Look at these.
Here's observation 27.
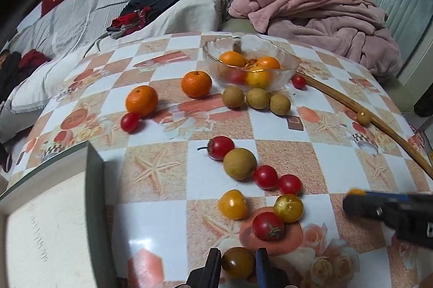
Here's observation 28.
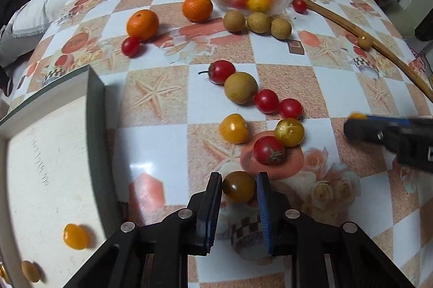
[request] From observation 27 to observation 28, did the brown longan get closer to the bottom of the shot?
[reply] no
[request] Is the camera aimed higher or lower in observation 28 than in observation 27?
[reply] lower
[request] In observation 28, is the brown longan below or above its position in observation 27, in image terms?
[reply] above
